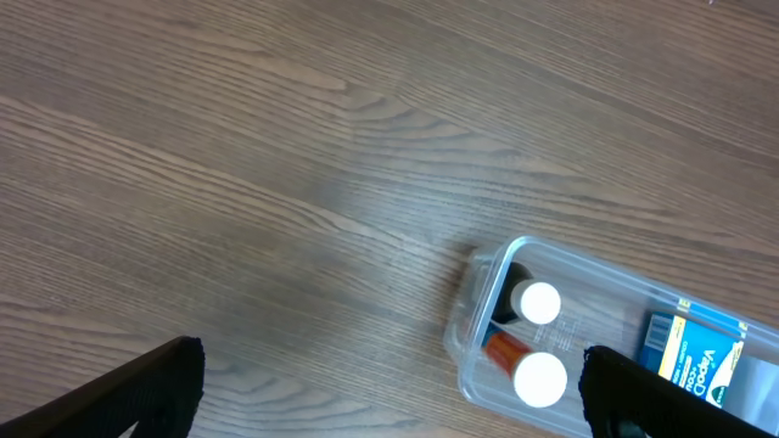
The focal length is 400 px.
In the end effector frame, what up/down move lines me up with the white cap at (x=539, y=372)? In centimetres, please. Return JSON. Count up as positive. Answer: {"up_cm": -12.5}
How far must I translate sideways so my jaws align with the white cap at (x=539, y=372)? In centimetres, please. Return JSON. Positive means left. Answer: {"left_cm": -9.5}
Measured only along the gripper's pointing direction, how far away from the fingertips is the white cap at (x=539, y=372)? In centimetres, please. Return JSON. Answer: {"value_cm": 11.1}
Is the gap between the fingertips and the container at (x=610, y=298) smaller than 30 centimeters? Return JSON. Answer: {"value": false}
